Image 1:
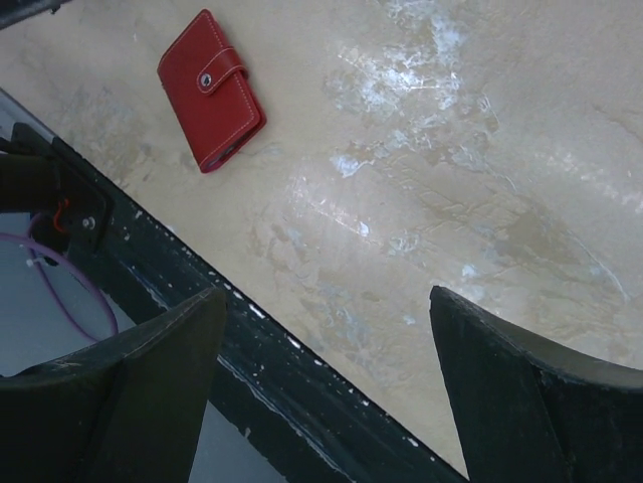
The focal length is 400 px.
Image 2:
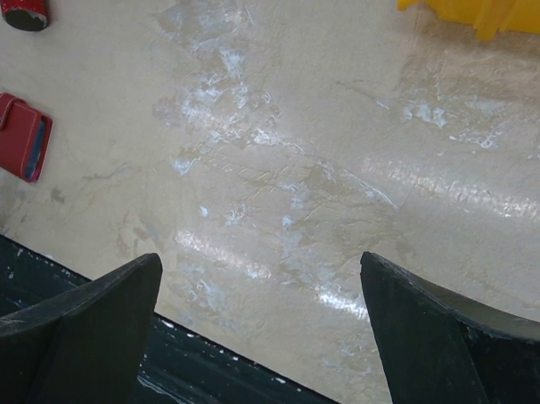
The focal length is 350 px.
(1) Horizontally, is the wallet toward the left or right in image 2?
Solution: left
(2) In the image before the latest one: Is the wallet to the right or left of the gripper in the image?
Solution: left
